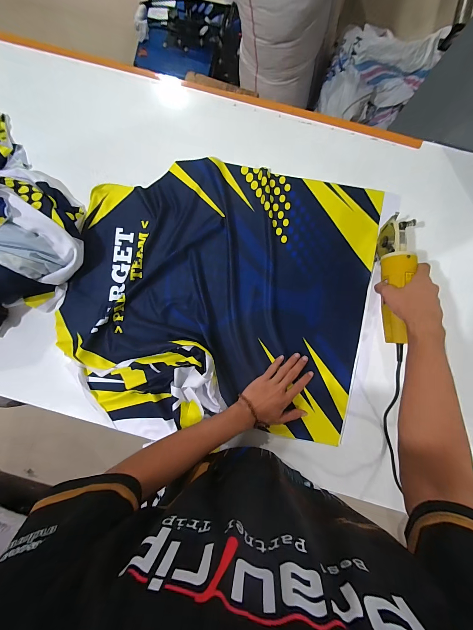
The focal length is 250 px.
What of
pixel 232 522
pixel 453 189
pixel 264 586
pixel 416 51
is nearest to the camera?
pixel 264 586

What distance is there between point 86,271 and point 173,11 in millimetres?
1406

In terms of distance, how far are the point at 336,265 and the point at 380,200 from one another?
173 millimetres

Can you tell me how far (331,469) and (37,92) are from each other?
1103 millimetres

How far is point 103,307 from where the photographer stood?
566 millimetres

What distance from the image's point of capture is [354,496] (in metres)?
0.559

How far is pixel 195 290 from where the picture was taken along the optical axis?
562 millimetres

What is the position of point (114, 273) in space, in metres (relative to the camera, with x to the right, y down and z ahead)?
(-0.272, -0.092, 0.569)

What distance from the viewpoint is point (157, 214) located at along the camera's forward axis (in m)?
0.567

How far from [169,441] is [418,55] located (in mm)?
1489

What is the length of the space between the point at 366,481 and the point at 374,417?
0.469 feet

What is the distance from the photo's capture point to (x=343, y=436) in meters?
0.556

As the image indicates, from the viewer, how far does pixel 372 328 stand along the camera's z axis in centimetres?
55.9

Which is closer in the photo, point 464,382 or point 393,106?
point 464,382

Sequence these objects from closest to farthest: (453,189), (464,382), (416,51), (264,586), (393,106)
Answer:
(264,586), (453,189), (464,382), (416,51), (393,106)

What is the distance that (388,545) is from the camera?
301 mm

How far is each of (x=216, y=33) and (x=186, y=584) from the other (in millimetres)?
1760

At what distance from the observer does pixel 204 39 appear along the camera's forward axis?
1160 millimetres

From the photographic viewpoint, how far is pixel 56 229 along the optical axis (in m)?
0.508

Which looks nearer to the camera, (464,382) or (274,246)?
(274,246)

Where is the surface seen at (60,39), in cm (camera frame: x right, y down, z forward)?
(-104.2, -163.2, 150.5)

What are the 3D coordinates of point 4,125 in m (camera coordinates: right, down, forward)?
(-0.510, -0.419, 0.562)

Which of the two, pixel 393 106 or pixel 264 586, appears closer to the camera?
pixel 264 586
